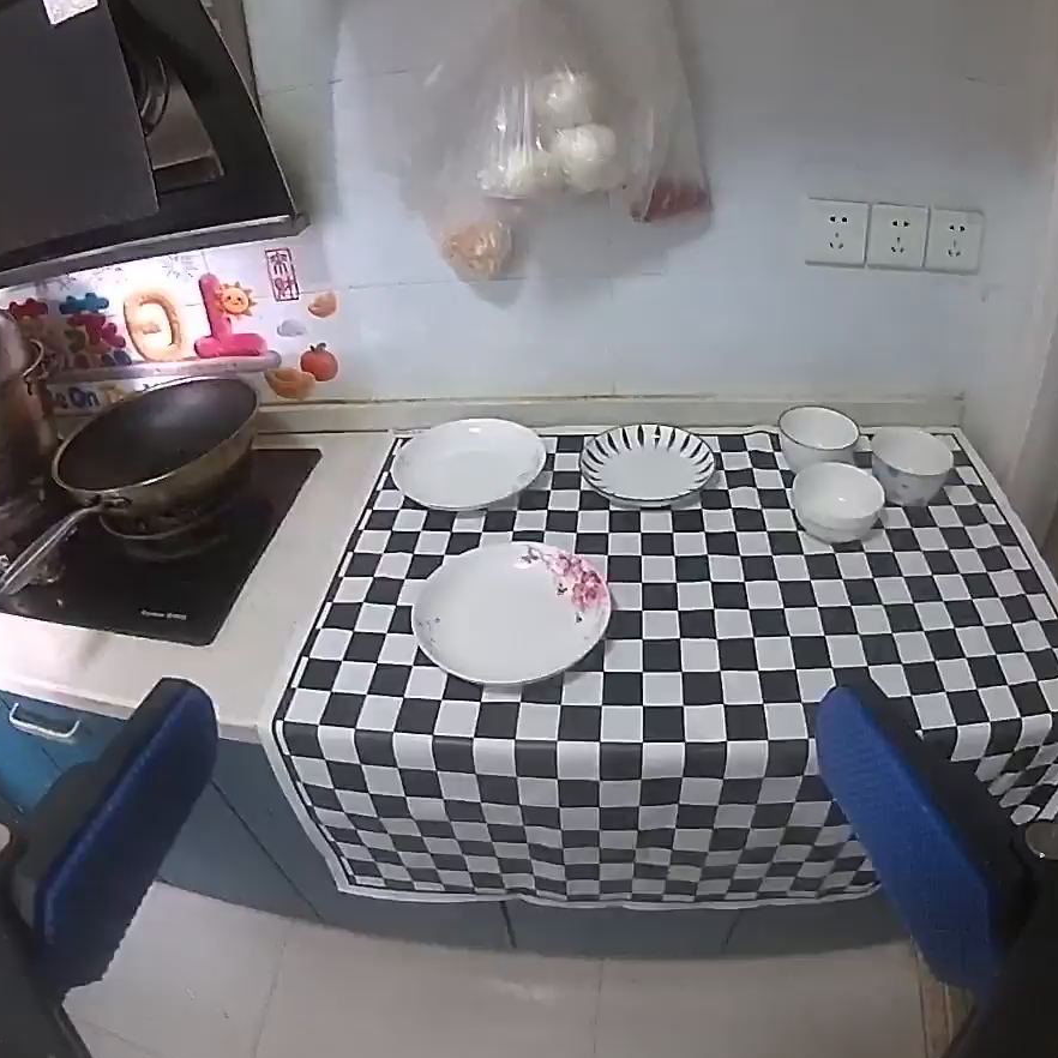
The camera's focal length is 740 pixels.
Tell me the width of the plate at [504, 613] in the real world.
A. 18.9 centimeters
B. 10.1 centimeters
A. 18.9 centimeters
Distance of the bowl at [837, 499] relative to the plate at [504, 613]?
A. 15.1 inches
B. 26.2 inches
A. 15.1 inches
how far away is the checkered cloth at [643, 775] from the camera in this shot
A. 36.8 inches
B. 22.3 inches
B. 22.3 inches
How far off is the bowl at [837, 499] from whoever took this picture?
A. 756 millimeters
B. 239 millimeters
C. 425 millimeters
A. 756 millimeters
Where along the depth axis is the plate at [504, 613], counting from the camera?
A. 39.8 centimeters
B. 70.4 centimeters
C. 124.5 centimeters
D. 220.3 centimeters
B. 70.4 centimeters
